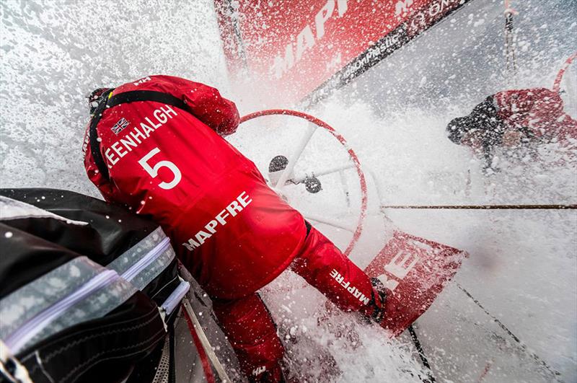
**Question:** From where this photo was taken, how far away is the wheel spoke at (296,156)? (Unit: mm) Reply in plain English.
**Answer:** The wheel spoke at (296,156) appears at a camera distance of 1602 millimeters.

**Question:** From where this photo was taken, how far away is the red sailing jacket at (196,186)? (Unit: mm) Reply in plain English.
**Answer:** The red sailing jacket at (196,186) appears at a camera distance of 927 millimeters.

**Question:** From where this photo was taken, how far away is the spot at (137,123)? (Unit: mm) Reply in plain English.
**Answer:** The spot at (137,123) appears at a camera distance of 936 millimeters.

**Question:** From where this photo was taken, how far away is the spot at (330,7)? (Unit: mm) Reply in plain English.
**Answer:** The spot at (330,7) appears at a camera distance of 1760 millimeters.

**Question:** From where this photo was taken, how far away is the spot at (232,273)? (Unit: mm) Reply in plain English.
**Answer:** The spot at (232,273) appears at a camera distance of 1020 millimeters.

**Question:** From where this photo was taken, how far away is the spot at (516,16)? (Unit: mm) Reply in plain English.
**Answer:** The spot at (516,16) appears at a camera distance of 1537 millimeters.

